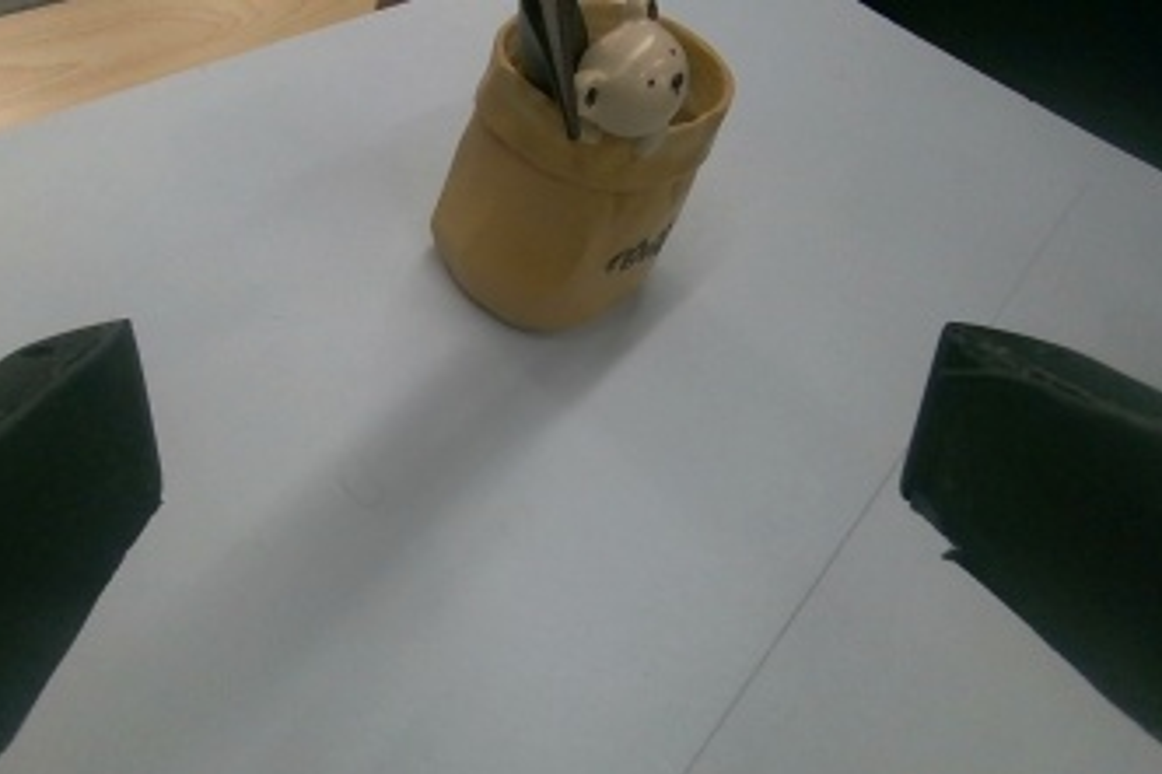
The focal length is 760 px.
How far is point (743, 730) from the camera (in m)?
0.195
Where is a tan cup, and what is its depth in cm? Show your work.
Position in the image: (558, 208)
Edge pixels: (468, 128), (682, 205)
Size in the image = sqrt((682 - 468)**2 + (205 - 128)**2) = 227 px
True size ~ 7.0 cm
Depth = focal length * true size / size in the image = 760 * 7.0 / 227 = 23.4 cm
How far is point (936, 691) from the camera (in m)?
0.212
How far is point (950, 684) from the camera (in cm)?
21.3
